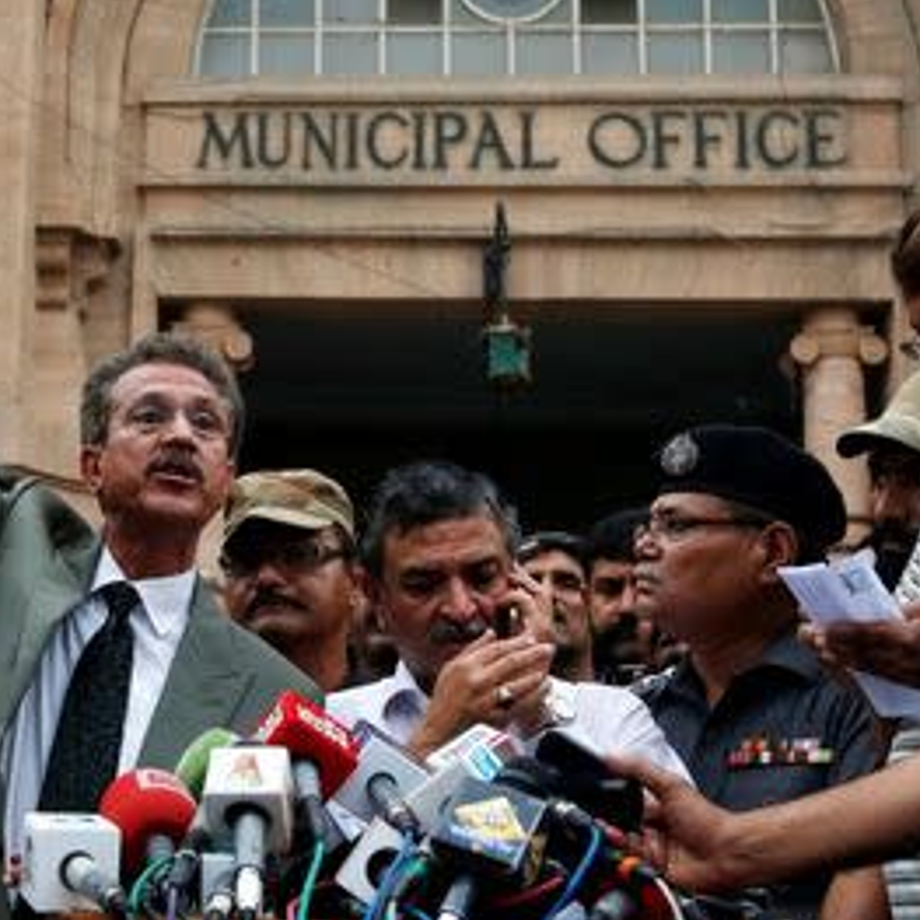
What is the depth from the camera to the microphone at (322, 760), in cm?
256.2
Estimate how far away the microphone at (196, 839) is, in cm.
245.2
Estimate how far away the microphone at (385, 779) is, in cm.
261.1
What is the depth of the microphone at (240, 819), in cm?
240.2
